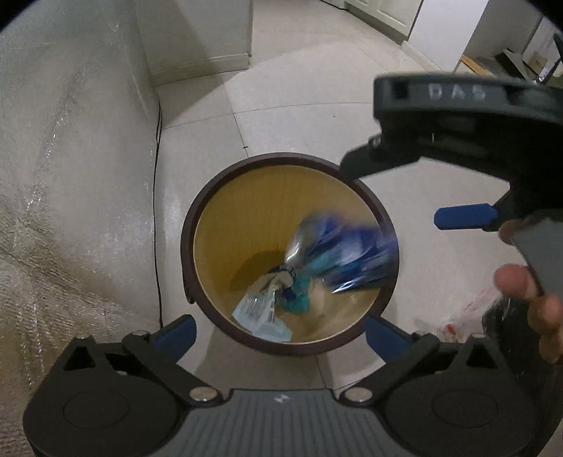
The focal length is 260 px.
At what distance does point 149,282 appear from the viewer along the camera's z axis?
0.440m

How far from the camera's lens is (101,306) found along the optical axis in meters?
0.255

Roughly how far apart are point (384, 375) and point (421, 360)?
1.7 centimetres

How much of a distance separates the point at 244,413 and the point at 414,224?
2.250ft

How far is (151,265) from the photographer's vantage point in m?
0.469

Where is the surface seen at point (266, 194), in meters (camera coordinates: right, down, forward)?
(-0.020, -0.089, 0.369)

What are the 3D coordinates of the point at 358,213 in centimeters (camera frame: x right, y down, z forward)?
(10.6, -5.9, 34.3)

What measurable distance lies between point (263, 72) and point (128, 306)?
95.0cm

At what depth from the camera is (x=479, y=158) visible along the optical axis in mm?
84

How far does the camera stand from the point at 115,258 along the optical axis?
1.051ft

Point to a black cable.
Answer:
(154,197)

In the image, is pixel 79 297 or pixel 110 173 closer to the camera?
pixel 79 297

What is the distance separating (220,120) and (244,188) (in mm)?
511

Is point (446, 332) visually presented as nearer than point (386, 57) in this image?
Yes

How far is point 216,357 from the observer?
469 millimetres

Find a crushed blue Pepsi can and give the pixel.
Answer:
(345,250)

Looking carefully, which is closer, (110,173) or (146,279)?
(110,173)

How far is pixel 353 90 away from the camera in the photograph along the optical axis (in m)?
0.844

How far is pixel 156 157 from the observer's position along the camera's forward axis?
62.2 cm
